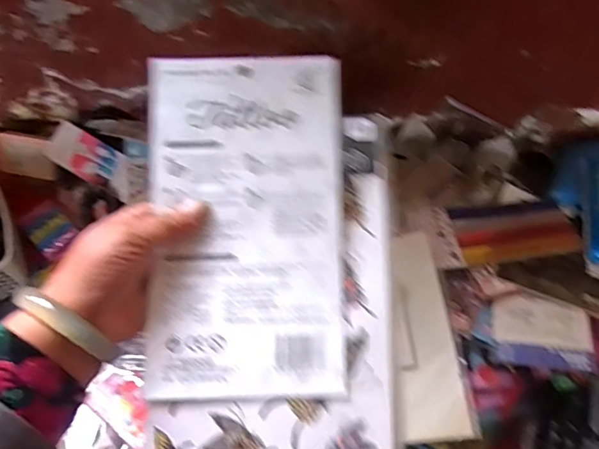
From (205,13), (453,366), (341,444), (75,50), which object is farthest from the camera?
(75,50)

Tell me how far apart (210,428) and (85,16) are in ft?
2.324

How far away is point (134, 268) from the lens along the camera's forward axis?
12.51 inches

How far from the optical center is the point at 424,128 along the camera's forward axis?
2.866 feet

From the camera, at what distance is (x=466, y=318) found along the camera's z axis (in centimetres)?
67.9

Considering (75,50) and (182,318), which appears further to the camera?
(75,50)

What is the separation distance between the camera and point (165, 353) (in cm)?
32.3

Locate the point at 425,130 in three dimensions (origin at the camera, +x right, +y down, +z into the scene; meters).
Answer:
(0.226, -0.168, 0.877)

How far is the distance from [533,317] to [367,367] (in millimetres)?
432

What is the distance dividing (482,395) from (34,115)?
0.996 m

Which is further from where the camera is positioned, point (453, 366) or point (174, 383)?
point (453, 366)

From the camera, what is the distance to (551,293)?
2.226ft

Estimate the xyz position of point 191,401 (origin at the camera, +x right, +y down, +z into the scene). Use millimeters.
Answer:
(-71, 116, 321)

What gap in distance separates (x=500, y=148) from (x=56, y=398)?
0.787 meters

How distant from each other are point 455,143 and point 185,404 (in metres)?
0.740

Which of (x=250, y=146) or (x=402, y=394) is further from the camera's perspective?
(x=402, y=394)

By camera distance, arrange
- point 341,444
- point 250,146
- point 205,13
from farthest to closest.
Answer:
point 205,13 → point 250,146 → point 341,444

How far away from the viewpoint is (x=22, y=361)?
0.281m

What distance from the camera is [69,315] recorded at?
0.301 metres

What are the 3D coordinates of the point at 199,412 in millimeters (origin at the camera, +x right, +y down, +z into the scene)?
(-65, 123, 321)

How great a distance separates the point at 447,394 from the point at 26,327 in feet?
1.689

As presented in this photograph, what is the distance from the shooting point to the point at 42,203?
93.7 cm

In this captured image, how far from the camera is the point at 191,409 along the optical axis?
32.2 cm
